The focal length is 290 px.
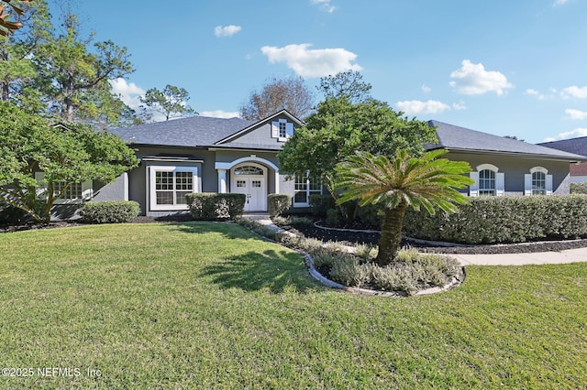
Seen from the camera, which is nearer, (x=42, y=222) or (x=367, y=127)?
(x=367, y=127)

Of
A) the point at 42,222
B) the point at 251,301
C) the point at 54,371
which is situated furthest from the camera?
the point at 42,222

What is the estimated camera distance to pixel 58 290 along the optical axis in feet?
15.9

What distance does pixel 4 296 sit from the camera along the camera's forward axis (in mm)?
4629

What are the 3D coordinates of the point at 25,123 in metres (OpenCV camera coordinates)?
(-9.29, -2.49, 9.89)

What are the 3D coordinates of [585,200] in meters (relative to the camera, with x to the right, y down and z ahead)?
(9.50, 0.19, 9.28)

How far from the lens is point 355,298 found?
4629 mm

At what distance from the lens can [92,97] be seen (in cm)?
2691

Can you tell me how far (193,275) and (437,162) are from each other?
5222 millimetres

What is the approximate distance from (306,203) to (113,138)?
9.88m

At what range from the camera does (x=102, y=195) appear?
44.1 feet

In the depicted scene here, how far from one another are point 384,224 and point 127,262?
565 centimetres

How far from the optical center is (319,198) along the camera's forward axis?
48.3 ft

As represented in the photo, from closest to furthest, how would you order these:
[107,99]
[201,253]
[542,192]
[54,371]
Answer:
[54,371], [201,253], [542,192], [107,99]

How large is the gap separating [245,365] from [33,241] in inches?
333

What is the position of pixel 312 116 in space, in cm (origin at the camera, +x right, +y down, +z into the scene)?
(75, -312, 1135)

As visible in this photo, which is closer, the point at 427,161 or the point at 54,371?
the point at 54,371

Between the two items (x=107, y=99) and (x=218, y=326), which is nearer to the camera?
(x=218, y=326)

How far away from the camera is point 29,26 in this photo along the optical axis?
20.4 metres

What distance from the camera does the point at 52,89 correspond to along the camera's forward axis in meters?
23.9

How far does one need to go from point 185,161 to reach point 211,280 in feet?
33.1

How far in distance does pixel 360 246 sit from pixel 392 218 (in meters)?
1.67

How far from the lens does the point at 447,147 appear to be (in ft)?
41.8
